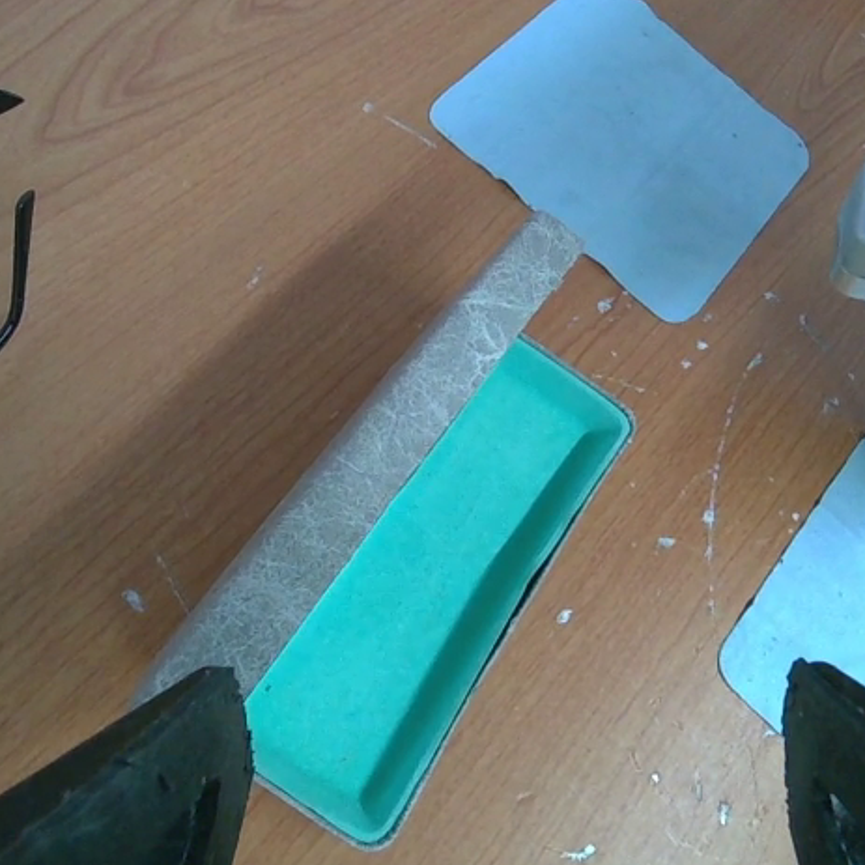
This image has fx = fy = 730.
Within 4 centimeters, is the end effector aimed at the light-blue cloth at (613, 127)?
no
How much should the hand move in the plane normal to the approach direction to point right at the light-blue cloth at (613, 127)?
It's 0.045 meters to the right and 0.063 meters up in the gripper's frame.
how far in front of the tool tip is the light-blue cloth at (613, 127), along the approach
The light-blue cloth at (613, 127) is 0.281 meters ahead.
